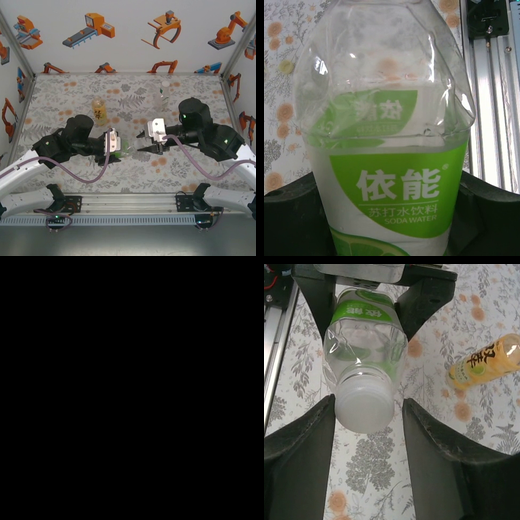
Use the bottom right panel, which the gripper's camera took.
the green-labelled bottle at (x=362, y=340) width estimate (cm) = 5.4
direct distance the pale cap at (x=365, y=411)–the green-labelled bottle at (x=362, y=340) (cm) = 5.0
